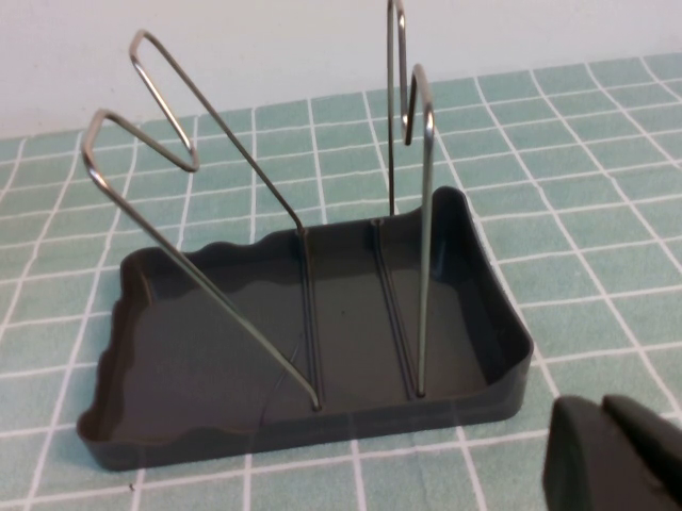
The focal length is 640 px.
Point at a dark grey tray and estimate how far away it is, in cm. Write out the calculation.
Location: (214, 363)
Edges: (104, 352), (507, 299)
Size in pixels = √((507 - 104)² + (352 - 299)²) = 406 px
Physical size ≈ 21.0 cm
Distance = focal length · physical size / size in pixels = 640 · 21.0 / 406 = 33.1 cm
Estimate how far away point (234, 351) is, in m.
0.351
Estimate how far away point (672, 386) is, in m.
0.320
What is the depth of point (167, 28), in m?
0.526
